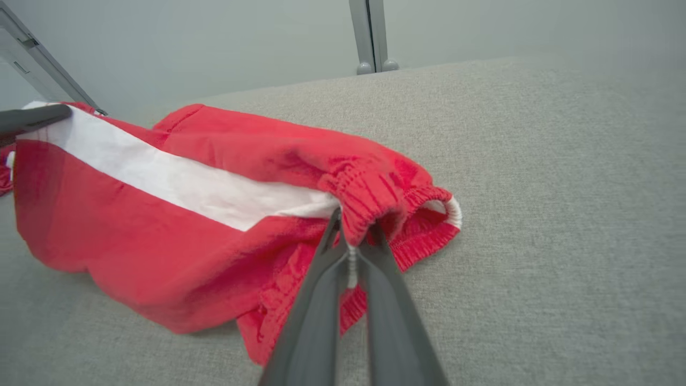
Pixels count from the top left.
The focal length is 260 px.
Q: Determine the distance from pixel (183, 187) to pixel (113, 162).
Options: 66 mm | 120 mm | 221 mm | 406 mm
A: 66 mm
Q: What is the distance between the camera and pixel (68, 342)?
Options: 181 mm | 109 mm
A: 181 mm
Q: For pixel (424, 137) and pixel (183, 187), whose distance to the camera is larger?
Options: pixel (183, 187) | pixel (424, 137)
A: pixel (424, 137)
